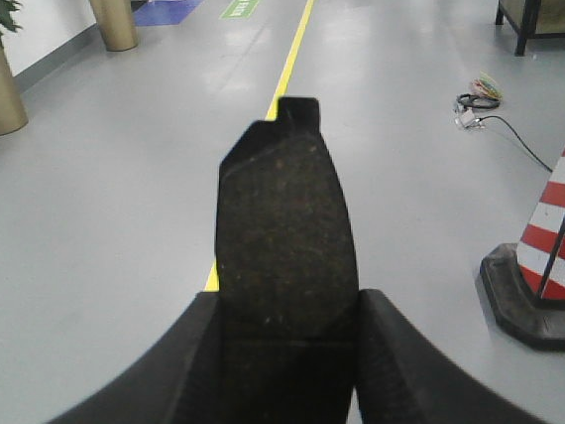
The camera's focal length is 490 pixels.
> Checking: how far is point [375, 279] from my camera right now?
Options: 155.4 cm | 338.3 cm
155.4 cm
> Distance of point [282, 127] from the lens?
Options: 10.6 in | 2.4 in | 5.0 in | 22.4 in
5.0 in
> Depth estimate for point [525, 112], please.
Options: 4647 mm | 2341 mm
2341 mm
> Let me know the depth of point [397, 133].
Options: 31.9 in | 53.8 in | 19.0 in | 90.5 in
90.5 in
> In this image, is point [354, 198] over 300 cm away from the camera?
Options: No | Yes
No
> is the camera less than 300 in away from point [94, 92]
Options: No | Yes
Yes
